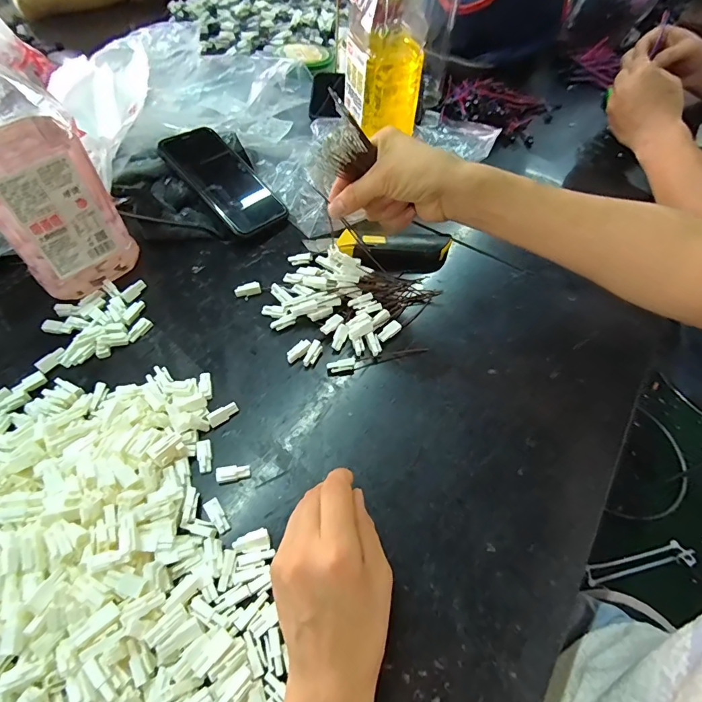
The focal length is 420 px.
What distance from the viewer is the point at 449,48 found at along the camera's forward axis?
661 mm

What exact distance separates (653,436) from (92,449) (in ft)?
4.61

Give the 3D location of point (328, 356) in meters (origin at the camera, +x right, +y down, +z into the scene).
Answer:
(-0.021, 0.005, 0.398)

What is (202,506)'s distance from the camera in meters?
0.31

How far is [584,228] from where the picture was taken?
0.32m

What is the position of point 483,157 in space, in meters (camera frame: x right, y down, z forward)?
(0.182, -0.267, 0.581)

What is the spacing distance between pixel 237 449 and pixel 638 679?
321 mm

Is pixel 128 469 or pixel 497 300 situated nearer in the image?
pixel 128 469

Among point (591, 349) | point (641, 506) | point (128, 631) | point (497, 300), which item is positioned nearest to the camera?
point (128, 631)

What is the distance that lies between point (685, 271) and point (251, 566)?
371mm

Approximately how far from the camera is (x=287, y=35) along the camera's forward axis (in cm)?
77.9

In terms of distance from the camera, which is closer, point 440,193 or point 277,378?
point 440,193

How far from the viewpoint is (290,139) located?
1.967 ft

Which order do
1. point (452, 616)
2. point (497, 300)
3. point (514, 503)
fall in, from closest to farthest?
point (452, 616) → point (514, 503) → point (497, 300)

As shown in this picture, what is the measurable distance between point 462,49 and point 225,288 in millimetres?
560

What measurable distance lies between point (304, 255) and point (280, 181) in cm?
12.5

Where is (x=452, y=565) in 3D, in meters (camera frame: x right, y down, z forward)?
(0.072, 0.153, 0.302)

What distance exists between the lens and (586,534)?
12.32 inches

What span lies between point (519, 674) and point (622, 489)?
1.00 m

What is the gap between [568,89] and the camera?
0.73 m

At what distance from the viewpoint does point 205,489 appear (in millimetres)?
322

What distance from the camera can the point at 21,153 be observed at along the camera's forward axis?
34.8 cm

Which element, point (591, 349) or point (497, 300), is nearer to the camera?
point (591, 349)
